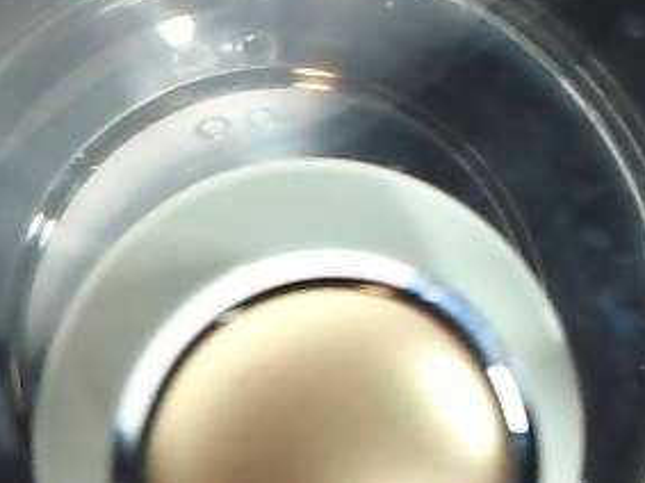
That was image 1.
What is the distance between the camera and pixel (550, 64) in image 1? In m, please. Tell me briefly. 0.231 metres or so.
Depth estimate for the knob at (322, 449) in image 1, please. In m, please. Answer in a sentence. It's about 0.110 metres away.
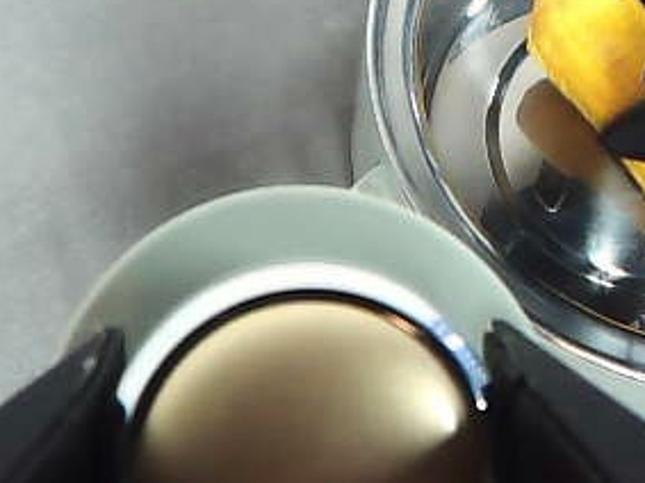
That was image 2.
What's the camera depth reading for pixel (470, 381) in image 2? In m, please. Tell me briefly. Close to 0.113 metres.
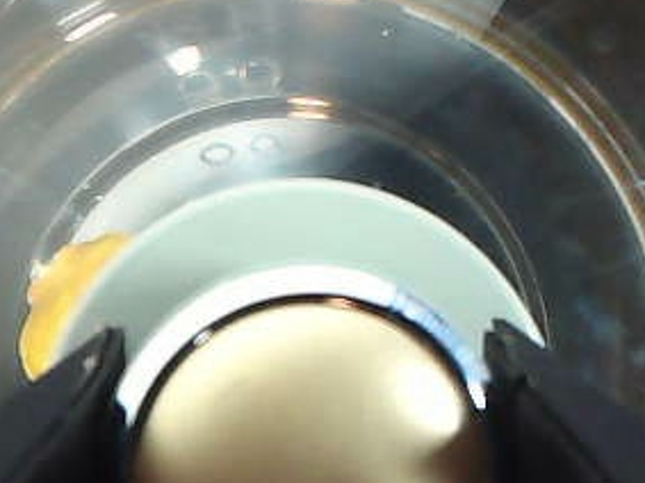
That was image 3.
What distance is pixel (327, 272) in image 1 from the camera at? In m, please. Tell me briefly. Depth: 0.112 metres.
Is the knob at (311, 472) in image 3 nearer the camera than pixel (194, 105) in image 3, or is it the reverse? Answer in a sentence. The closer one is the knob at (311, 472) in image 3.
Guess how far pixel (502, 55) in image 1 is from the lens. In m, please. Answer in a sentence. It's about 0.233 metres away.
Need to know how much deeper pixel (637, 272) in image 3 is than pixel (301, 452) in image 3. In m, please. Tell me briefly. 0.125 metres, approximately.
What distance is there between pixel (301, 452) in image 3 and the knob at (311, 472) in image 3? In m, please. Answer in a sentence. They're about 0.002 metres apart.
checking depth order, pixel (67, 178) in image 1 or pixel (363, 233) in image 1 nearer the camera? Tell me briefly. Should be pixel (363, 233) in image 1.
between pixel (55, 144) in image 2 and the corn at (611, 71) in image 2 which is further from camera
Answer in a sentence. Pixel (55, 144) in image 2 is the more distant one.
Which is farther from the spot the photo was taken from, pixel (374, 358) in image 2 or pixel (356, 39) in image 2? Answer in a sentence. Pixel (356, 39) in image 2 is further.
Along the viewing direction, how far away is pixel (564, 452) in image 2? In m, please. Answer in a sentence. Pixel (564, 452) in image 2 sits about 0.101 metres away.
